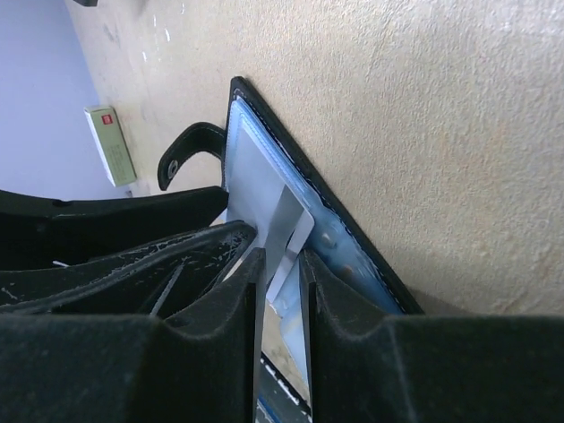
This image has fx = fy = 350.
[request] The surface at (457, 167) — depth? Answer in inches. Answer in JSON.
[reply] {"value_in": 3.1}
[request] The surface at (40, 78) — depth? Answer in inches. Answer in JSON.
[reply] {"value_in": 23.4}
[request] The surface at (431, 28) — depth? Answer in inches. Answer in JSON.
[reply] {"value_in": 2.9}
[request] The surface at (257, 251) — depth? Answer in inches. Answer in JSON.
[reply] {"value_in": 5.4}
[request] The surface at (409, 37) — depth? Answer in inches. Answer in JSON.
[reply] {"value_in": 3.1}
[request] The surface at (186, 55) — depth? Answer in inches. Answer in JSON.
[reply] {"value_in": 7.8}
